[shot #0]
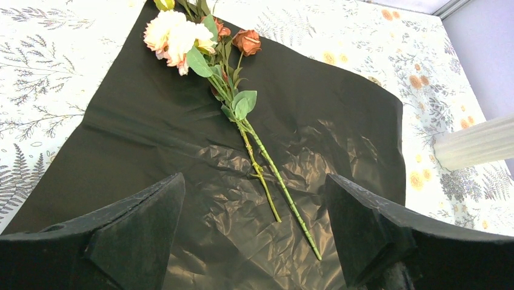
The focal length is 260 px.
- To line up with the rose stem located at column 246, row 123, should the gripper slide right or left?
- Left.
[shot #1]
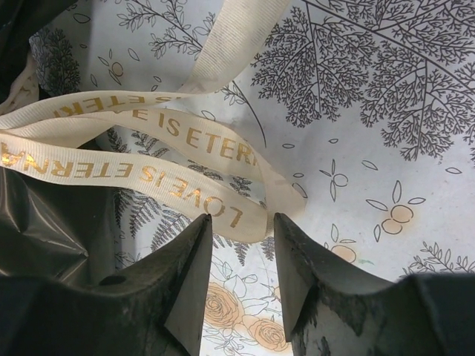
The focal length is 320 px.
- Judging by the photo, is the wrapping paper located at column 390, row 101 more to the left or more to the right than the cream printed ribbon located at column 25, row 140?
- Right.
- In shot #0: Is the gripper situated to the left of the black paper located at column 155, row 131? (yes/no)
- No.
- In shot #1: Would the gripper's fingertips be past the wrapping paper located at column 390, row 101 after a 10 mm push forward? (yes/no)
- No.
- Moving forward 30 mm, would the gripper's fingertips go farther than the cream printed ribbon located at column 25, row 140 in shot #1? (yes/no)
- Yes.
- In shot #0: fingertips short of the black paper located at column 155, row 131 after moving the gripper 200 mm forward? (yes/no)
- No.
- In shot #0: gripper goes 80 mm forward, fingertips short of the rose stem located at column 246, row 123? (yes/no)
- Yes.
